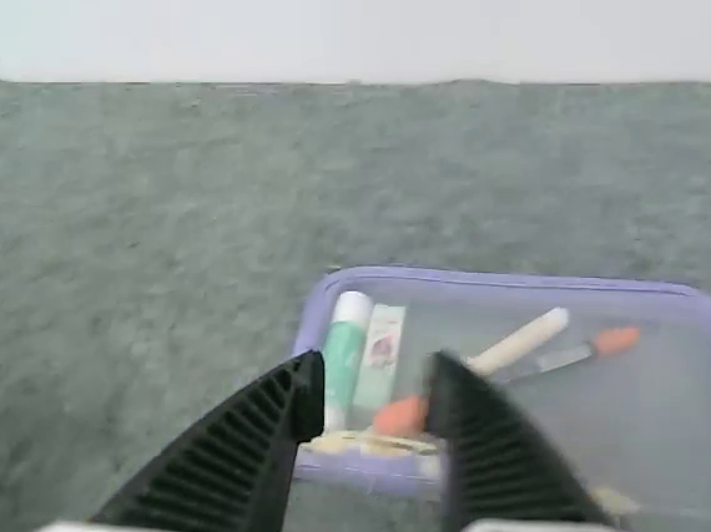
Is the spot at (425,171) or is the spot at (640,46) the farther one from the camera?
The spot at (640,46)
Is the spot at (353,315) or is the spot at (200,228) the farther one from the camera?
The spot at (200,228)
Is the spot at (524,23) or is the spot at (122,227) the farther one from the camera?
The spot at (524,23)
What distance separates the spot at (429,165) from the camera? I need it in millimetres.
Roughly 395 mm
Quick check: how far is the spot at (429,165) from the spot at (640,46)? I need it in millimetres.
Roughly 217 mm
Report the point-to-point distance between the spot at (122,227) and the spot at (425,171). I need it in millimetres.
Roughly 202 mm
